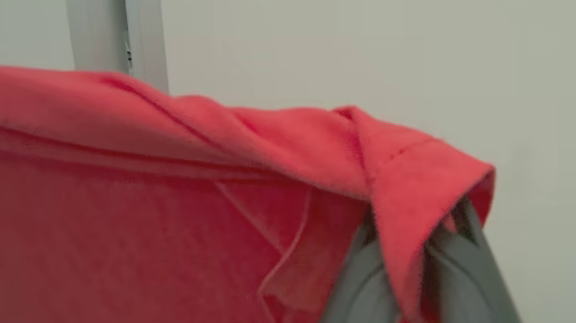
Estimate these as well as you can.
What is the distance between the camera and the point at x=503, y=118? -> 38.4cm
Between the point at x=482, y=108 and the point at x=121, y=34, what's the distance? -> 31.2cm
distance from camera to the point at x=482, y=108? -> 38.5cm
